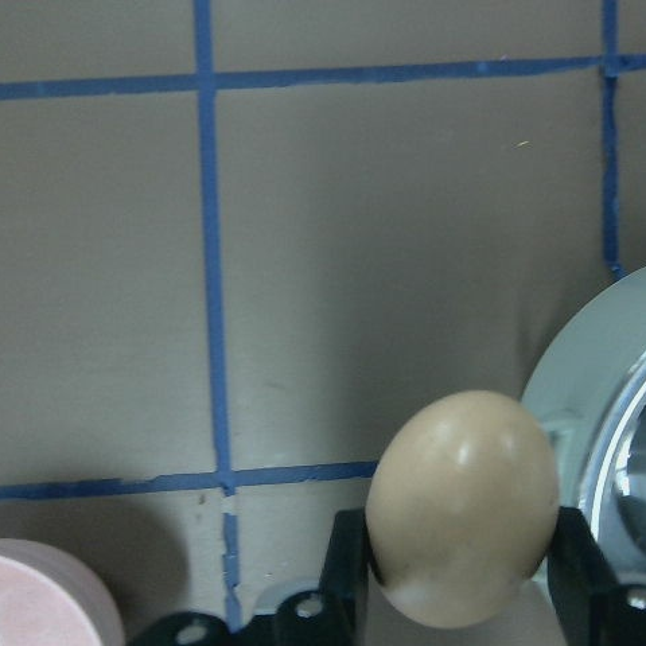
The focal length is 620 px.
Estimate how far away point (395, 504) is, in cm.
13.8
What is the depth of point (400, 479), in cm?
14.0
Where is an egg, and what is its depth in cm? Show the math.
Location: (462, 508)
Edges: (368, 525), (558, 493)
Apparent span = √((558 − 368)² + (525 − 493)²) = 193 px
Actual span ≈ 4.4 cm
Distance from the camera = focal length × actual span ÷ apparent span = 620 × 4.4 ÷ 193 = 14.1 cm
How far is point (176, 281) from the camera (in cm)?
37.2
